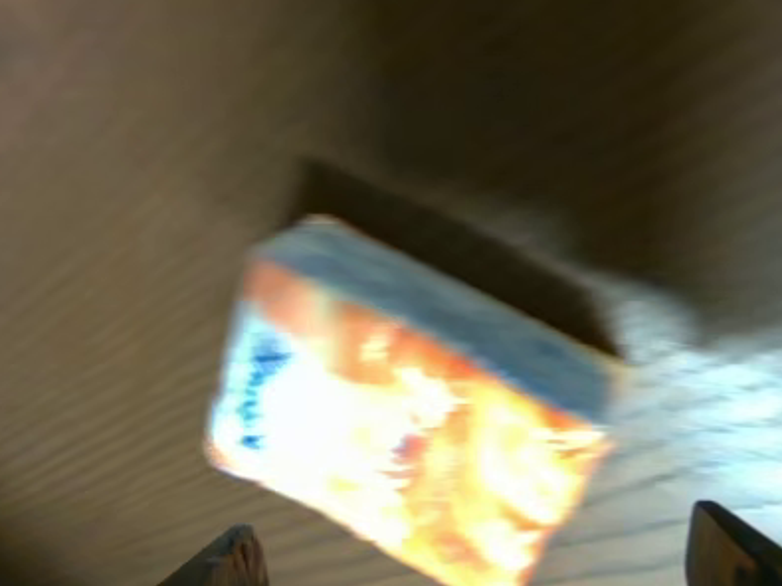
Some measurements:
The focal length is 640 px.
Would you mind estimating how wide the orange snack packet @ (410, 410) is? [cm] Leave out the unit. 7.4
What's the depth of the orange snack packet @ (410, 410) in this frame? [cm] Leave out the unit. 12.1
